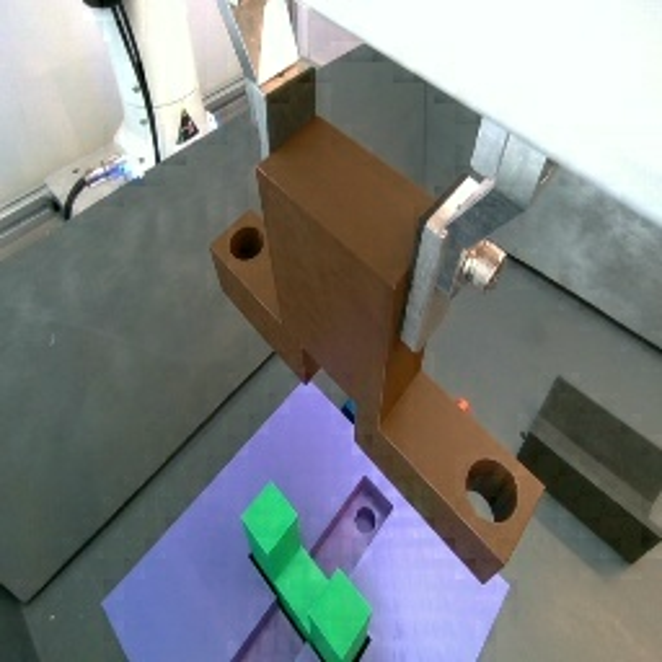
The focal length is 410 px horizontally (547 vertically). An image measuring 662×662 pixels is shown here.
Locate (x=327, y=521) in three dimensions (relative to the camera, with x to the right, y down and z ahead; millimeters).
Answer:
(3, 121, 348)

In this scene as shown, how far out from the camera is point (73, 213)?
0.593 m

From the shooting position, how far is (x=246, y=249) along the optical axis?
25.3cm

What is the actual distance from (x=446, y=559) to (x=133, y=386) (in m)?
0.323

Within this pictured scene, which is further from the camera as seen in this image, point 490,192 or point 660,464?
point 660,464

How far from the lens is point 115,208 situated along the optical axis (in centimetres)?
40.4

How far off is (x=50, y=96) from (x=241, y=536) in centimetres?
69.2

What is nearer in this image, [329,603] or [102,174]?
[329,603]

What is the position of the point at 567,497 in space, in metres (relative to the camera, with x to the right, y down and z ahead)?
(0.243, 0.122, 0.399)

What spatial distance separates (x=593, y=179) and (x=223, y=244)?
0.202 meters

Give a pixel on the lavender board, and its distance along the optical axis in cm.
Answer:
[208, 557], 33.3 cm

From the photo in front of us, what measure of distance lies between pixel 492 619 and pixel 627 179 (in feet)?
1.041

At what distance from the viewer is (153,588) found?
32.0 cm

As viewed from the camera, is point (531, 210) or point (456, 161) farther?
point (456, 161)

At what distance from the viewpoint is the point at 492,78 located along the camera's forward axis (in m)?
0.069

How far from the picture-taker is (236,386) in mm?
477

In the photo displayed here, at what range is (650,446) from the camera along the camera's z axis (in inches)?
15.81

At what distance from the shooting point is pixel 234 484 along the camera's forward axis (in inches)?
14.38
